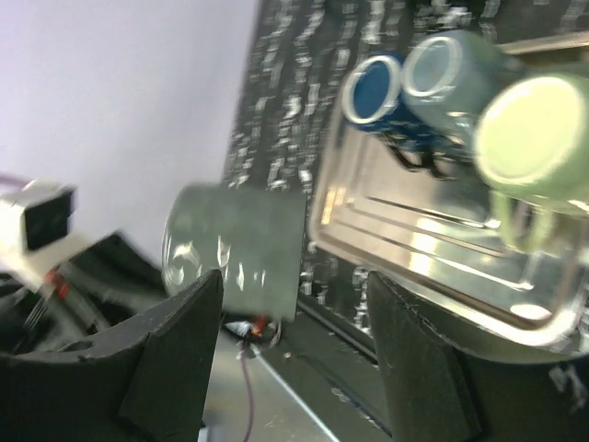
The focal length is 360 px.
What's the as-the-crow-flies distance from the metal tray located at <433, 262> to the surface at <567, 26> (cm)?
24 centimeters
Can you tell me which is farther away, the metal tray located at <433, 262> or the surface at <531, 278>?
The metal tray located at <433, 262>
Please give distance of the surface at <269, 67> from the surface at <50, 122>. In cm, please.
43 centimeters
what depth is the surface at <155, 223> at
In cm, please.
82 centimeters
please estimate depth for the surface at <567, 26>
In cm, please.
31 centimeters
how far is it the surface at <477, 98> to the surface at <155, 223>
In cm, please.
72 centimeters
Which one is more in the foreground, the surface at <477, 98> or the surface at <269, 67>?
The surface at <477, 98>
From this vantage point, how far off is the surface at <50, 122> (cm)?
67 centimeters
